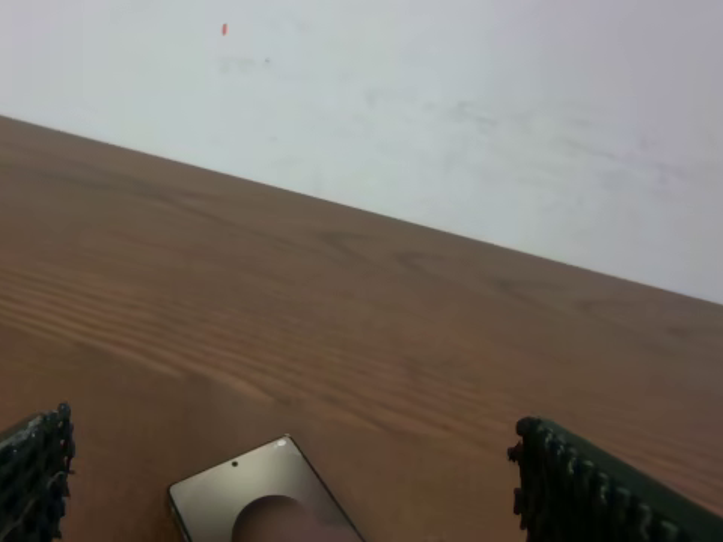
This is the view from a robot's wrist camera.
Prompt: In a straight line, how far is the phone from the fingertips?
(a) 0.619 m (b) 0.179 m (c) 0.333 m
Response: (b)

